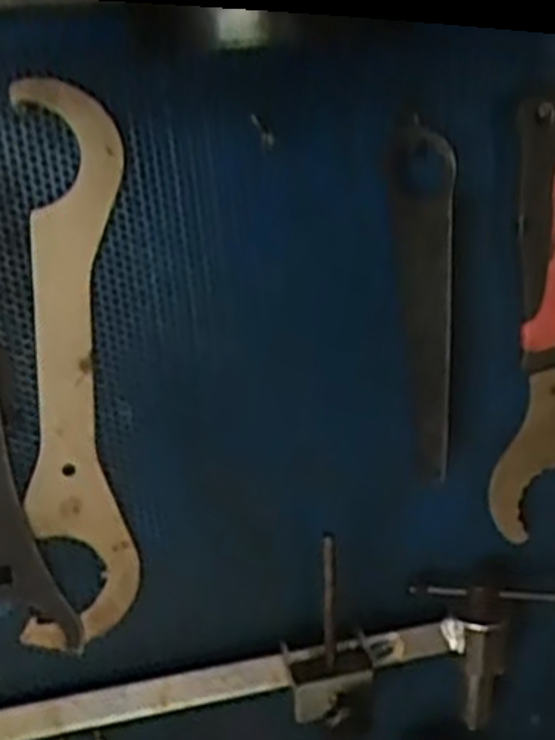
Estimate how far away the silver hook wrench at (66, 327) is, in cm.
49.9
